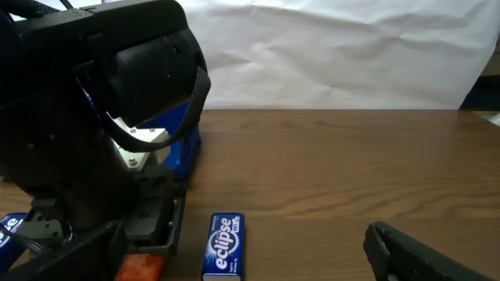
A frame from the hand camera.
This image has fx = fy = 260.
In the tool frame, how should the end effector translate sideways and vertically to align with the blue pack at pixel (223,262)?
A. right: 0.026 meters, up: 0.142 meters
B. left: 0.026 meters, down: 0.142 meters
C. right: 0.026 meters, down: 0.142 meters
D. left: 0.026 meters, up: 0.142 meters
B.

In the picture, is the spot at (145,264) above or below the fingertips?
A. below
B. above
A.

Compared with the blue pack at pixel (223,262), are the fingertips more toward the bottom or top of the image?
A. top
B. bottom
A.

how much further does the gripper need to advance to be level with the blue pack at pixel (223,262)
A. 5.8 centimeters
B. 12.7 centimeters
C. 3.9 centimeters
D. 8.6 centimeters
D.

